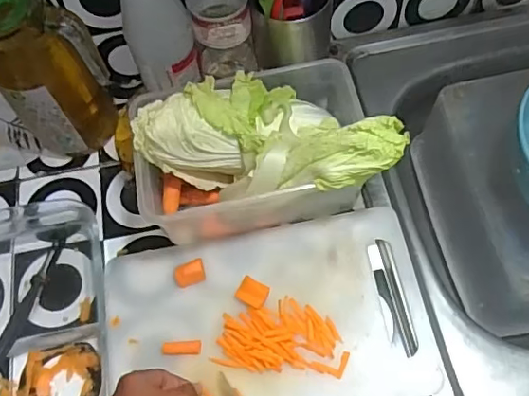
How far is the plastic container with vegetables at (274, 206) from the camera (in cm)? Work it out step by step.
Edge pixels: (132, 160), (363, 114)
Physical span ≈ 24.9 cm
Apparent span = √((363 - 132)² + (160 - 114)²) = 236 px
Focal length ≈ 540 px
Distance from the camera = focal length · physical span / apparent span = 540 · 24.9 / 236 = 57.0 cm
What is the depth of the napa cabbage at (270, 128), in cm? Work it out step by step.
Edge pixels: (133, 148), (399, 119)
Physical span ≈ 27.0 cm
Apparent span = √((399 - 133)² + (148 - 119)²) = 268 px
Distance from the camera = focal length · physical span / apparent span = 540 · 27.0 / 268 = 54.4 cm
